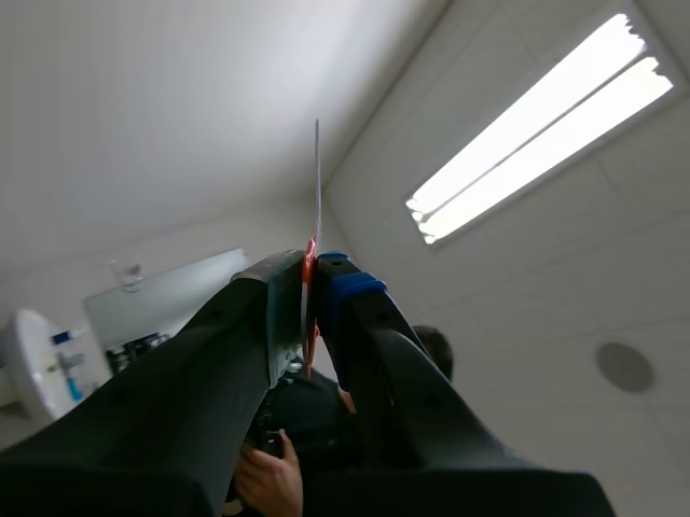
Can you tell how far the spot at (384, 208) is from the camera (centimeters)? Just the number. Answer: 227.6
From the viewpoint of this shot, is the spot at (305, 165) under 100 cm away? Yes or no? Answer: no
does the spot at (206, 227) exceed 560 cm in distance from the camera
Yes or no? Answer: no
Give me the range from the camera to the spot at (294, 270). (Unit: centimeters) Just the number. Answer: 11.3
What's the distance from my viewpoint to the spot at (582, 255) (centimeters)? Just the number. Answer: 143.2
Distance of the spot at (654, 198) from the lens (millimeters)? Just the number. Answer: 1189
